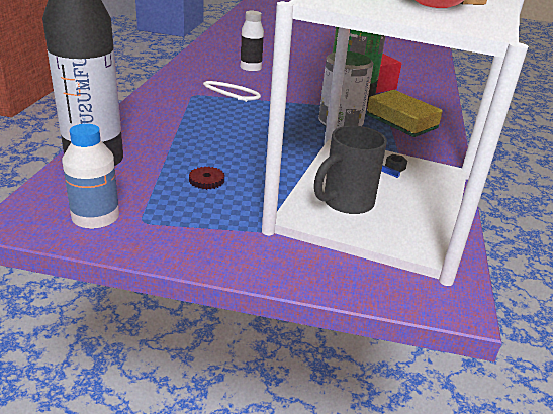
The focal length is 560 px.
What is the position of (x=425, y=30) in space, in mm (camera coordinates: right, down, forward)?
(129, -153, 480)

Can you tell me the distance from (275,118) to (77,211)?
0.807ft

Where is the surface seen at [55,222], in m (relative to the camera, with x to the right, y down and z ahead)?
(-0.249, 0.018, 0.642)

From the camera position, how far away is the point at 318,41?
1294 millimetres

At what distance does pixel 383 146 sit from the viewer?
640 mm

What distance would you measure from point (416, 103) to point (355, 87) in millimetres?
139

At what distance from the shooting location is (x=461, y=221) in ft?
1.806

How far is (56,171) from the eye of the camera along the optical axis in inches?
28.96

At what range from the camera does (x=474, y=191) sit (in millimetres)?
529

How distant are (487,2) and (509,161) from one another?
2.024 m

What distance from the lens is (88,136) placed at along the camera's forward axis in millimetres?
590

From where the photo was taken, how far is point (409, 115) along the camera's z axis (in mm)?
890

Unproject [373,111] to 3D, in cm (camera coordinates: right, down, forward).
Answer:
(16.5, -16.2, 94.5)

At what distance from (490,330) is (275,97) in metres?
0.312

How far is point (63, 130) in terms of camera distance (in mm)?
721

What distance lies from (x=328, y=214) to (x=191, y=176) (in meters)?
0.188

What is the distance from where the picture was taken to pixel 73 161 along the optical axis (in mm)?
597

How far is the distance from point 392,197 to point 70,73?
1.379 feet
